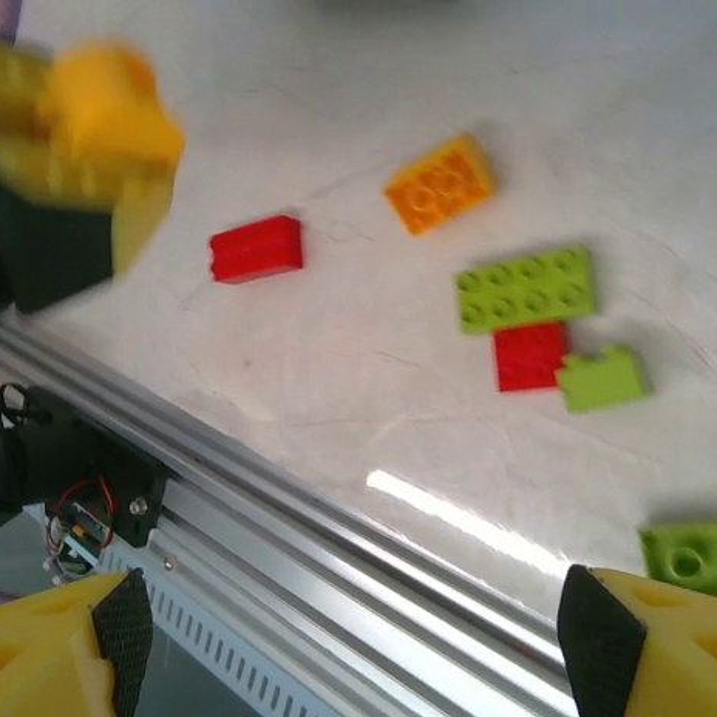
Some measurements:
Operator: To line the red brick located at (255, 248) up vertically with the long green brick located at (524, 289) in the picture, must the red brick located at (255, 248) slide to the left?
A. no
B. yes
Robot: A
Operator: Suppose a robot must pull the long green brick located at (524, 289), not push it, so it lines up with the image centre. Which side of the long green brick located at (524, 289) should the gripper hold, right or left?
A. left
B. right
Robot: A
